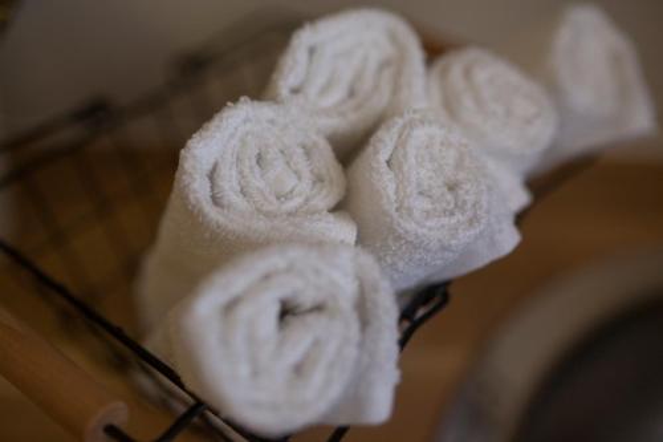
Quick check: width of the white terry cloth towel near (288,340)? Round it. 9 centimeters.
how far away is the white terry cloth towel near (288,340) from the camera in this shot
Round it. 32 centimeters.
